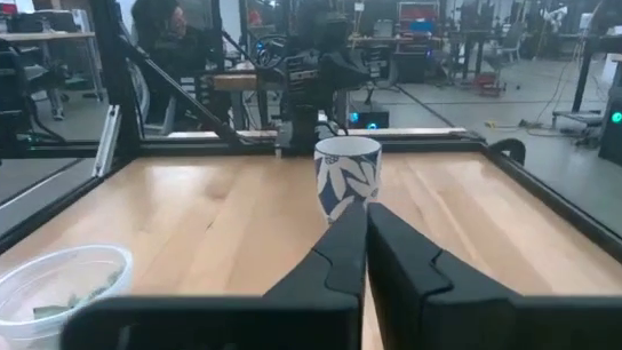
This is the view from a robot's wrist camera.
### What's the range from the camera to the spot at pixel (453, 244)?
44.1 centimeters, roughly.

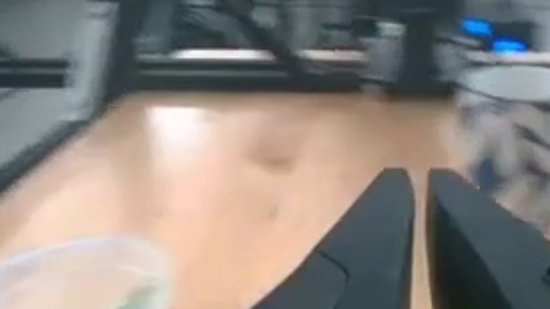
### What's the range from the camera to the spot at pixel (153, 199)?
54.6 centimeters, roughly.

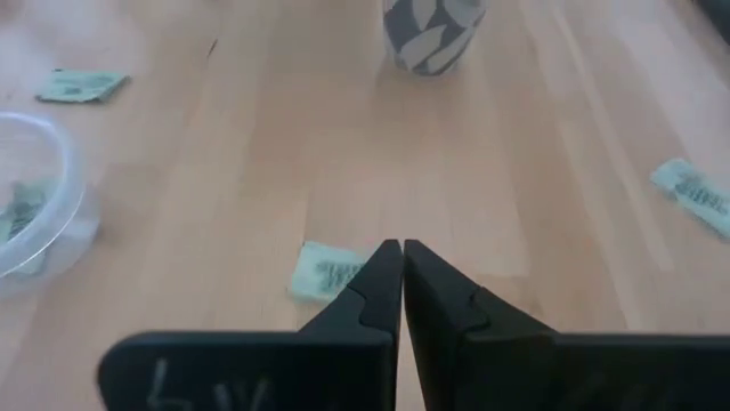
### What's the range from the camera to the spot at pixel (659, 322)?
21.0 centimeters, roughly.

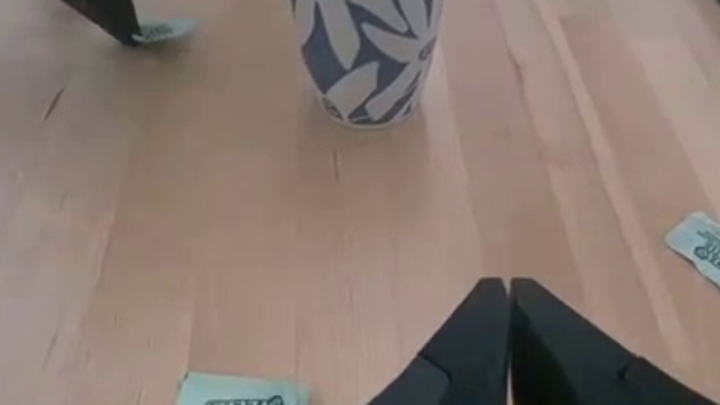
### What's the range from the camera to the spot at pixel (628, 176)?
34.8 centimeters, roughly.

